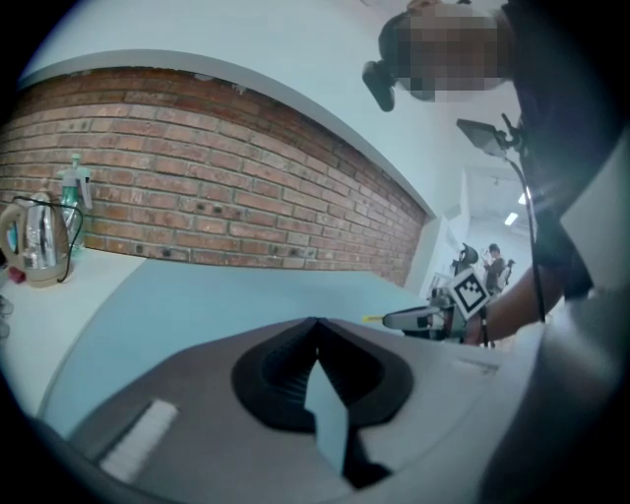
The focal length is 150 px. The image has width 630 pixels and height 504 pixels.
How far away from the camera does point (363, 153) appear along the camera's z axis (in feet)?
2.14

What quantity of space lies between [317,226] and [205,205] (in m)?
0.47

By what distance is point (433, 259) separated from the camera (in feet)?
4.61

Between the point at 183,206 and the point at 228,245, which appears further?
the point at 228,245

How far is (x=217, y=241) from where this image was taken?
0.48 metres

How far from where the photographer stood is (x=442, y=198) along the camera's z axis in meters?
1.26

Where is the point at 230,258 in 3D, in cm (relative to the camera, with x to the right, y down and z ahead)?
(-32.2, 3.9, 51.7)

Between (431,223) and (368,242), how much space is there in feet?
3.40

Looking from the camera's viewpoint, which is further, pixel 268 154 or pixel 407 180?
pixel 407 180

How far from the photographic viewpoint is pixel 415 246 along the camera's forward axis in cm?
146.1

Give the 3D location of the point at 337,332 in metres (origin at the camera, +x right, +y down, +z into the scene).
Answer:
(0.013, 0.051, 0.082)

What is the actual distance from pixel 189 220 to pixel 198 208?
5.3 cm

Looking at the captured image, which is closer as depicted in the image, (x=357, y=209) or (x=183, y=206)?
(x=183, y=206)

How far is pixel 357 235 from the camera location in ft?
2.84

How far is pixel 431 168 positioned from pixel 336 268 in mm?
1152

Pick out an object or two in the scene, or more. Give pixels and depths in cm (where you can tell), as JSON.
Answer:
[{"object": "brick wall", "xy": [217, 187], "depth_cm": 42.9}, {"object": "kettle", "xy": [37, 242]}]

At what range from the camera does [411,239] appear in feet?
4.41

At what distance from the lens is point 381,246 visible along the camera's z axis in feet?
3.43
